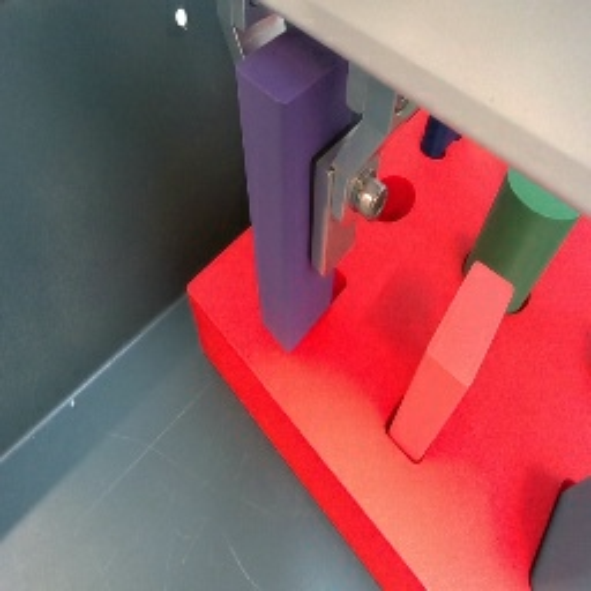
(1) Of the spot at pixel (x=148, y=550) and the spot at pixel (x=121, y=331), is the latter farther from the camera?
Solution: yes
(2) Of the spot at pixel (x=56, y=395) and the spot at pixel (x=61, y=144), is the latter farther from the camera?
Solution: no
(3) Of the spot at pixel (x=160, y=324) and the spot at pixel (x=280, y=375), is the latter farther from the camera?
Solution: no
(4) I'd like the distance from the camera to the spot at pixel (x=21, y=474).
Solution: 19.2 centimetres
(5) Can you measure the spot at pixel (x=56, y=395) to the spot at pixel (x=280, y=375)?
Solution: 13.8 centimetres
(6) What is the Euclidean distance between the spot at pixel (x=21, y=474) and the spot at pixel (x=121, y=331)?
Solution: 7.5 centimetres
